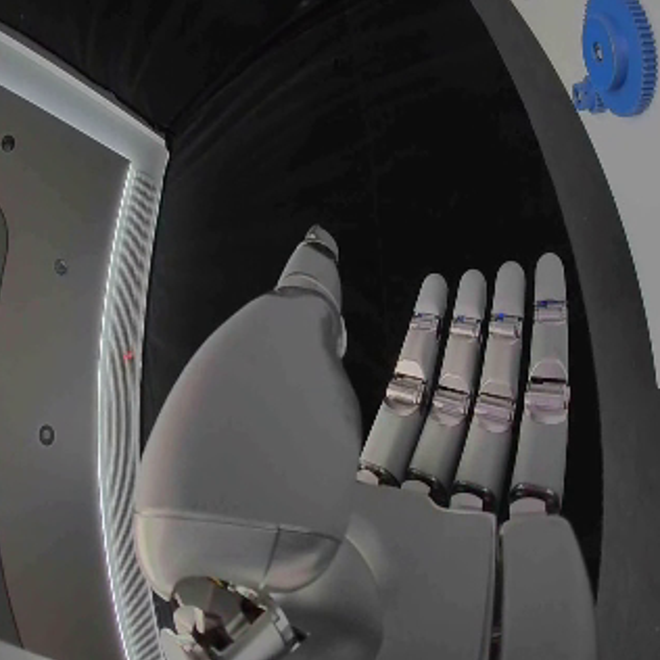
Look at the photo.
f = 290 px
Query: Depth of pixel <303, 13> from the viewer? I need it in centimeters.
Result: 97.1
Query: Range to pixel <186, 134>? I need it in centimeters.
Result: 130.8
Query: What's the z-distance of pixel <126, 519> from the camera? I need it in centimeters.
Result: 101.0
Query: What distance separates pixel <443, 124> from the camera? I need it in centimeters.
Result: 58.4
Query: Distance of pixel <103, 454> relative to pixel <303, 13>? I need it in centimeters.
Result: 182.6
Query: Compute the depth difference, pixel <138, 189> minus pixel <354, 95>. I need it in centimeters.
Result: 49.3
Query: So how far away from us is pixel <103, 454> in this picture? I need it in centimeters.
Result: 98.8
